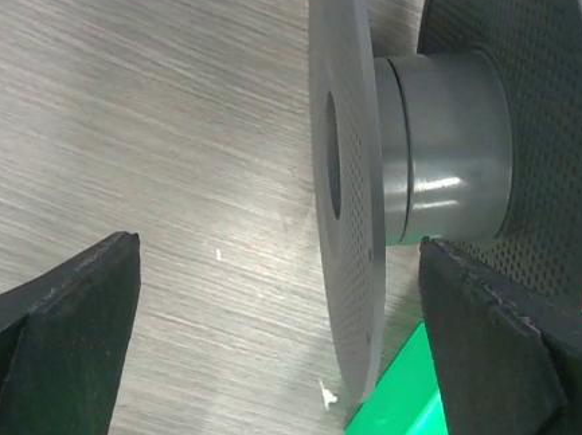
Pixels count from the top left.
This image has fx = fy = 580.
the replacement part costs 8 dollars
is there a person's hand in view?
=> no, none in view
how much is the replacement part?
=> the replacement part costs 8 dollars.
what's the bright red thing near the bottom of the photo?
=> it's bright green, not red
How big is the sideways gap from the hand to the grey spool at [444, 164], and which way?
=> right by 2.3 in
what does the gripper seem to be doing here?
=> reaching to grasp a grey spool
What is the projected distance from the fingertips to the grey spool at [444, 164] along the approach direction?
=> 2.1 in
